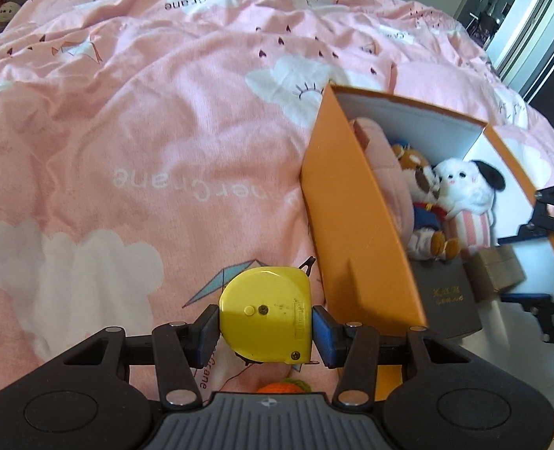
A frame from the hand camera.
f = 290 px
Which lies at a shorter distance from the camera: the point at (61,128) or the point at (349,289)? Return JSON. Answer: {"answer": "point at (349,289)"}
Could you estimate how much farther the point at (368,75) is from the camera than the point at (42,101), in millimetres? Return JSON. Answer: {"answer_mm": 204}
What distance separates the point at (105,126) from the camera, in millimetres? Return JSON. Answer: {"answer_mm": 240}
